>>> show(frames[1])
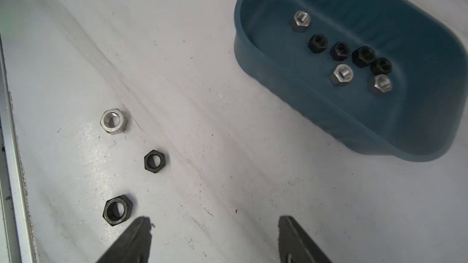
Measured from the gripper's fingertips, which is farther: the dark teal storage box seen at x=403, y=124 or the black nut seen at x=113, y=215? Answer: the dark teal storage box
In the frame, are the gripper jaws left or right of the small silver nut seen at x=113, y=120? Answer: right
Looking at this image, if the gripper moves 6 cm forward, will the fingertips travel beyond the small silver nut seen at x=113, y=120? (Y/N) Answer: N
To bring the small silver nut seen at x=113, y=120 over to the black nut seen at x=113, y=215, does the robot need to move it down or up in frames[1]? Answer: down
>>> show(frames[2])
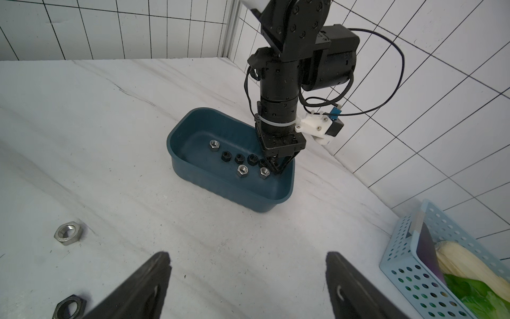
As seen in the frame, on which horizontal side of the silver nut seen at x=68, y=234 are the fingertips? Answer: right
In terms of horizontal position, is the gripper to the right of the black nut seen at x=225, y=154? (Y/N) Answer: Y
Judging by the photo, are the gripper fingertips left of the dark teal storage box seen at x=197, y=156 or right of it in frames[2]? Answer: right
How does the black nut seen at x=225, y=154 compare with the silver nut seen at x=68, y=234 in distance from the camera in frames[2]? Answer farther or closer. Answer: farther
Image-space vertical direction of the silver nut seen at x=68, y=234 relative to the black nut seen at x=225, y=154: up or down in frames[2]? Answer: down
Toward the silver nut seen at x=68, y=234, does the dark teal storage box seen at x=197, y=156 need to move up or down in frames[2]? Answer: down
